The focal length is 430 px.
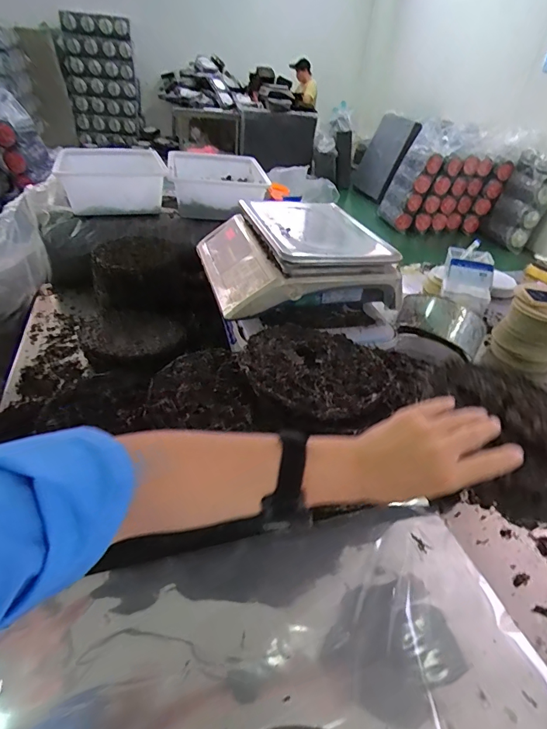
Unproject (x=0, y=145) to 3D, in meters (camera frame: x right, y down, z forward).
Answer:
(-1.416, -1.140, 2.212)

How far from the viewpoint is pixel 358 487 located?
36.1 centimetres

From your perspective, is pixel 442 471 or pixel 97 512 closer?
pixel 97 512

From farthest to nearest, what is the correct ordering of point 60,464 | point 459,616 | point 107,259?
point 107,259, point 459,616, point 60,464

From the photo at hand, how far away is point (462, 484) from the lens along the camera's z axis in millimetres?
352

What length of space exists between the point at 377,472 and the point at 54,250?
1.01 meters

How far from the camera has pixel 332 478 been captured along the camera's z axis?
13.96 inches

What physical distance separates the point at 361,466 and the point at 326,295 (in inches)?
18.33

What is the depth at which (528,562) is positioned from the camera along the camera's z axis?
600mm

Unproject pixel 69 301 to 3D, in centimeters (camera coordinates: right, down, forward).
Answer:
(-48.4, -15.0, 100.8)

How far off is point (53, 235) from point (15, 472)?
93.3 centimetres

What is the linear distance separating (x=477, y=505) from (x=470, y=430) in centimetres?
36.4

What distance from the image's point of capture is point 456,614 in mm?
529

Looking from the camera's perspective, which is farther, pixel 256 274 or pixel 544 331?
pixel 544 331

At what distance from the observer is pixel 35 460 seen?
25.5 cm

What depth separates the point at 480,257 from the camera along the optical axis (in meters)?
1.27

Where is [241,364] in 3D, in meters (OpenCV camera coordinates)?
(-0.042, 0.000, 0.550)

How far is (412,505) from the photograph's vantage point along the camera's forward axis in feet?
2.11

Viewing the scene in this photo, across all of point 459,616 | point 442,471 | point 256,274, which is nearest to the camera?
point 442,471

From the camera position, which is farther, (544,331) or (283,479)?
(544,331)

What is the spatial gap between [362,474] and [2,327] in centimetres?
100.1

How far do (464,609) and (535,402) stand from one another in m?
0.28

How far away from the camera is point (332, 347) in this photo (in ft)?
2.03
